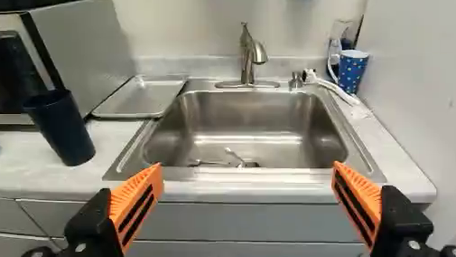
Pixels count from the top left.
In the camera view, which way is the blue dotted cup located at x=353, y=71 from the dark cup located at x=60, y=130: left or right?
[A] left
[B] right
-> [B] right
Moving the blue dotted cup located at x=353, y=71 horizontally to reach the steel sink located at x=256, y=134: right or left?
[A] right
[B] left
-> [B] left
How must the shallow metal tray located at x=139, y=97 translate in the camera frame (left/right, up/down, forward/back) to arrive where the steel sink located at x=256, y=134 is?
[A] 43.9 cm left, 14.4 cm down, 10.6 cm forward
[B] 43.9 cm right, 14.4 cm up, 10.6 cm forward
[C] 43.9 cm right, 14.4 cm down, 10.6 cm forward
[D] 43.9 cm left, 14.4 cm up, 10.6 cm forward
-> [C] 43.9 cm right, 14.4 cm down, 10.6 cm forward
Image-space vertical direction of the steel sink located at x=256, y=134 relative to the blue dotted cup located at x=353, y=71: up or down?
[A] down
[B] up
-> [A] down
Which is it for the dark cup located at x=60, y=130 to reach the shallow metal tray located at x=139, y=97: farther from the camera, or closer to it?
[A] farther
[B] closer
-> [A] farther
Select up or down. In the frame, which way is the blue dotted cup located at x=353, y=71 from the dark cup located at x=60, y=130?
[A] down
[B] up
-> [B] up
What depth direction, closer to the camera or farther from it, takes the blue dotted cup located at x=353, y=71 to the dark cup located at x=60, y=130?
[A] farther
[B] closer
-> [B] closer
